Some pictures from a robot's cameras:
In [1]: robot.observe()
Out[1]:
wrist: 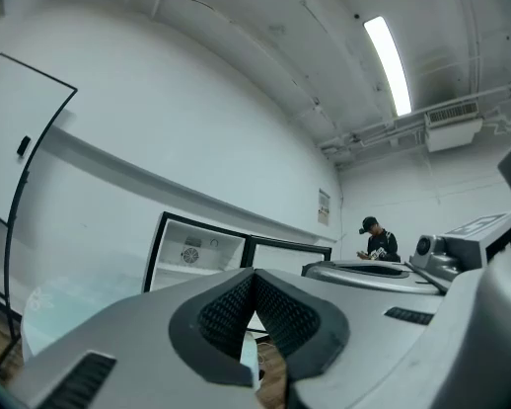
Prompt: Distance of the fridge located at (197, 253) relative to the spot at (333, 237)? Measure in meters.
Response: 2.39

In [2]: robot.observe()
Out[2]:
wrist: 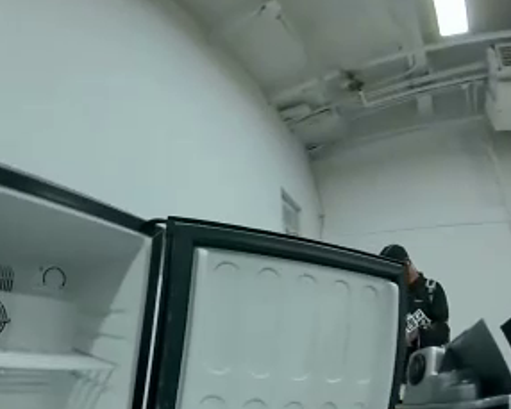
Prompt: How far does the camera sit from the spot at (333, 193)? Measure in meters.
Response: 3.04

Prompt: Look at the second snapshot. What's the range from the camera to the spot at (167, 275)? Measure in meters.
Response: 0.32

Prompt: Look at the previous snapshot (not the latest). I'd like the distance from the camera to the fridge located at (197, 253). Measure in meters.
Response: 0.77

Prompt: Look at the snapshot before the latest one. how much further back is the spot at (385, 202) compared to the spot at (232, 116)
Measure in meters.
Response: 0.76

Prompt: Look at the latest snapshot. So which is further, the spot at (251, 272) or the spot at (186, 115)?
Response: spot at (186, 115)

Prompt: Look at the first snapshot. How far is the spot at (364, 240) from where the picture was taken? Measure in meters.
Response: 2.21

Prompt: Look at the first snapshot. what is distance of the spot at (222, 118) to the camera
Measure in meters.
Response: 1.24

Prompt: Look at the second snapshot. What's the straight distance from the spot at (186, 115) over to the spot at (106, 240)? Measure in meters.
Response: 1.17

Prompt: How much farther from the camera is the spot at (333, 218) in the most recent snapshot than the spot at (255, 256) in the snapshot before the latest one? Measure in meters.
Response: 2.25

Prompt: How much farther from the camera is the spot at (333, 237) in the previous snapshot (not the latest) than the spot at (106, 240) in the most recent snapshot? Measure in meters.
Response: 2.10

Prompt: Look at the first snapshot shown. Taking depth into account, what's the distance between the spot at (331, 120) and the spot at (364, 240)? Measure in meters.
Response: 2.05

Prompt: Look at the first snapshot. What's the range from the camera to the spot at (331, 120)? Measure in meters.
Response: 1.90

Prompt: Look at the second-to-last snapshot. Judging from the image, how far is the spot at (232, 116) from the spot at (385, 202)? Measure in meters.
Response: 2.74

